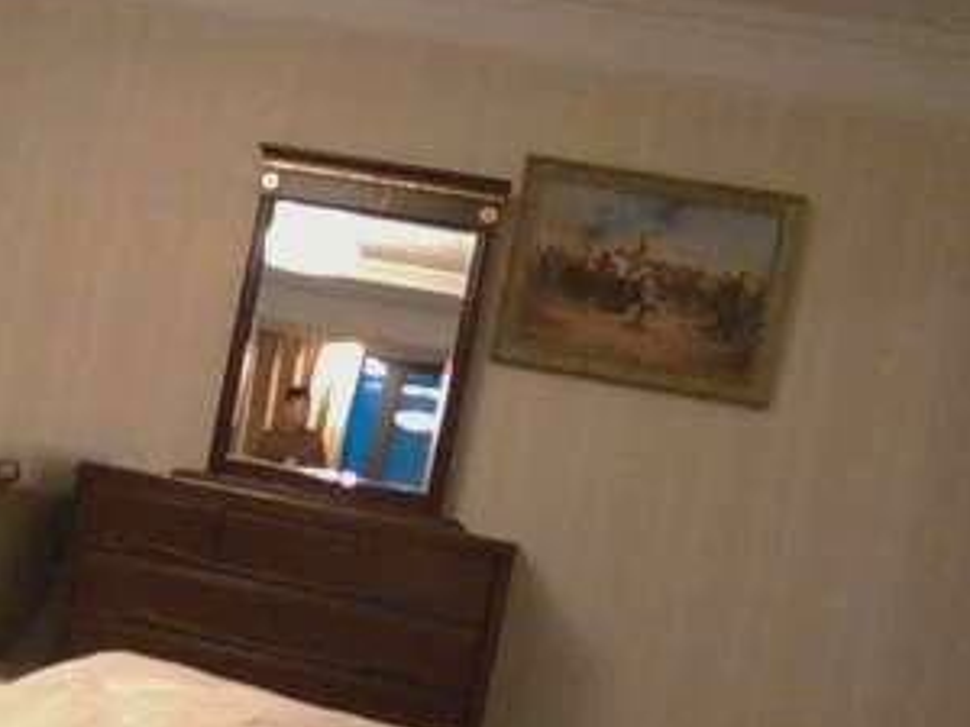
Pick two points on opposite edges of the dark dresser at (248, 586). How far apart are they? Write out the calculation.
Real span ~ 108.5 cm
Edge pixels: (77, 549), (497, 640)
Apparent span = sqrt((497 - 77)**2 + (640 - 549)**2) = 430 px
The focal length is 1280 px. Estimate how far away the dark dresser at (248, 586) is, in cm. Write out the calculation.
Depth = focal length * real span / apparent span = 1280 * 108.5 / 430 = 323.0 cm
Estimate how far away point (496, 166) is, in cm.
359.6
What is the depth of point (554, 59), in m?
3.583
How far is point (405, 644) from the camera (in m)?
3.140
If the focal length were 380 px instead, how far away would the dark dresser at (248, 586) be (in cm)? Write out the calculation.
Depth = focal length * real span / apparent span = 380 * 108.5 / 430 = 95.9 cm
